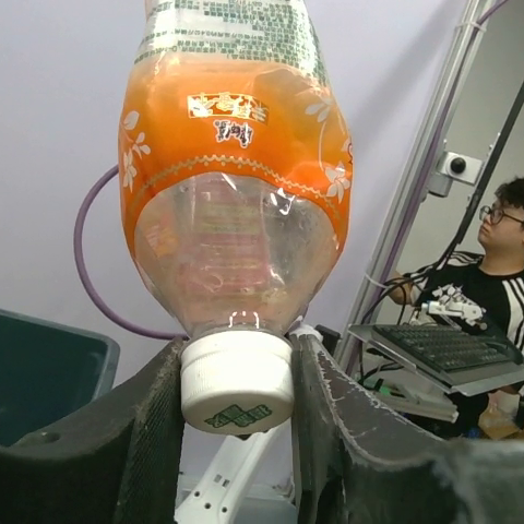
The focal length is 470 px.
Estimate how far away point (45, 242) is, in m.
0.653
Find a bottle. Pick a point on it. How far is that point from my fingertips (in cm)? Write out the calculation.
Where the fingertips would meet: at (248, 342), depth: about 14.8 cm
Bottle: at (235, 146), depth: about 13.7 cm
Ahead = object depth - fingertip depth = 13.7 - 14.8 = -1.1 cm
Right of the fingertips: about -0.3 cm
Down from the fingertips: about -5.9 cm
Distance = sqrt(ahead^2 + right^2 + down^2) = sqrt((-1.1)^2 + (-0.3)^2 + (-5.9)^2) = 6.0 cm
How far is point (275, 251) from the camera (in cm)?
13.6
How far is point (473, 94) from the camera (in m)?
2.288
